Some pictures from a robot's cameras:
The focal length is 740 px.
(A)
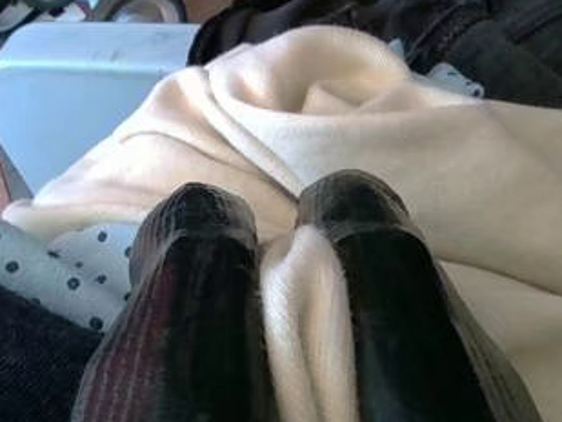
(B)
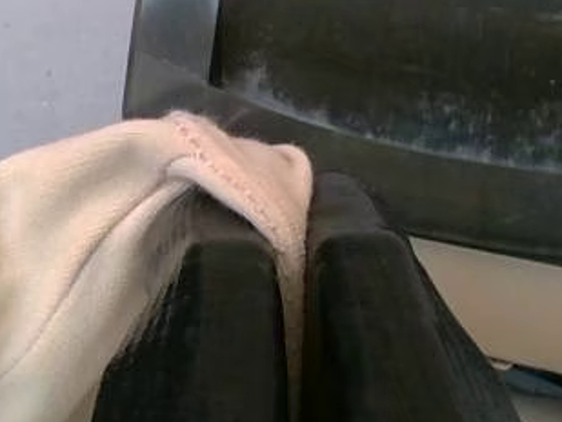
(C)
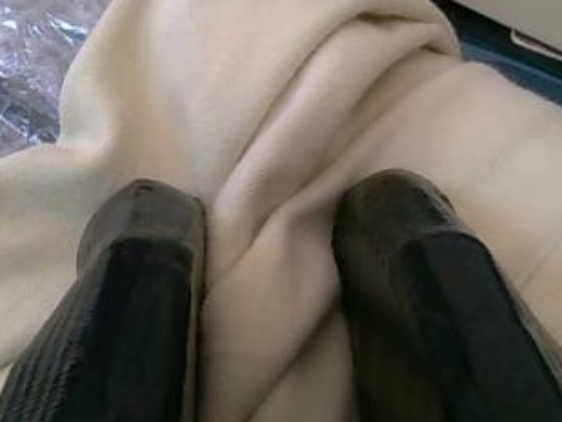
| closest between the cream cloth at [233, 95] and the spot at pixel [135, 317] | spot at pixel [135, 317] |
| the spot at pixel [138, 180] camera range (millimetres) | 94 |
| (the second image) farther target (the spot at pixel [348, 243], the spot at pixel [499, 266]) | spot at pixel [499, 266] |
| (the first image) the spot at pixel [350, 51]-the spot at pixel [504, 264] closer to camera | spot at pixel [504, 264] |
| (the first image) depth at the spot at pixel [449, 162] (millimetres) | 107 |
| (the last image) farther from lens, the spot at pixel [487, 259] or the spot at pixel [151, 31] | spot at pixel [151, 31] |
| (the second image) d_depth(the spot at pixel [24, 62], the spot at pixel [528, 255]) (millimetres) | 240 |
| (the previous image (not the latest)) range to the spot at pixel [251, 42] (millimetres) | 425 |
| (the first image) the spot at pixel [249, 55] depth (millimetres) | 141 |
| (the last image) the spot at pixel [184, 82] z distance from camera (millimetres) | 105 |
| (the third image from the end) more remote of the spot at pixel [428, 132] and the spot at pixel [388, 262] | spot at pixel [428, 132] |
